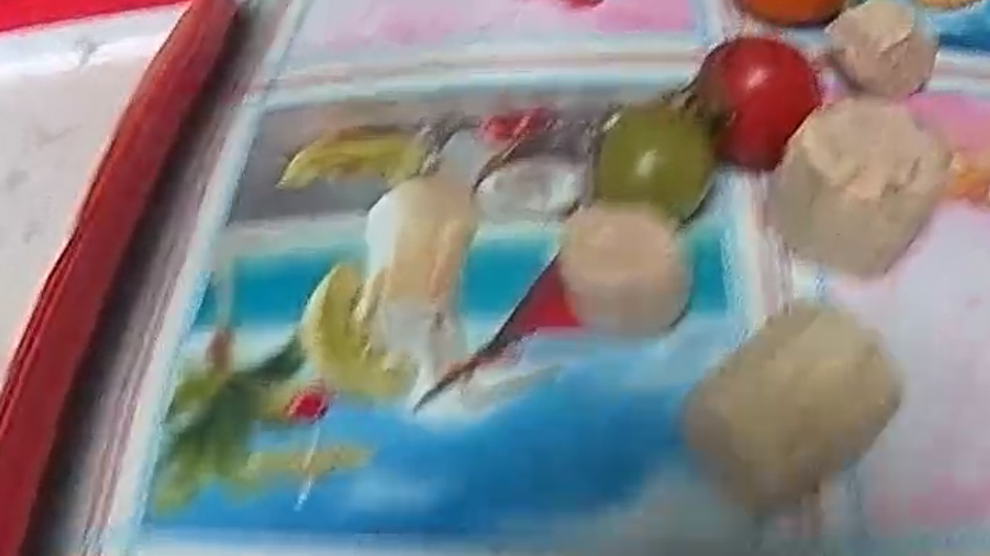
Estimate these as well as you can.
Swinging the camera right or left: which one points it more away from the red tomato seen at (762, 85)?
Answer:
Left
Measuring x from the photo's centre, increasing to the right, is the green fruit seen at (655, 153)'s horizontal error negative or positive?
Answer:
Positive
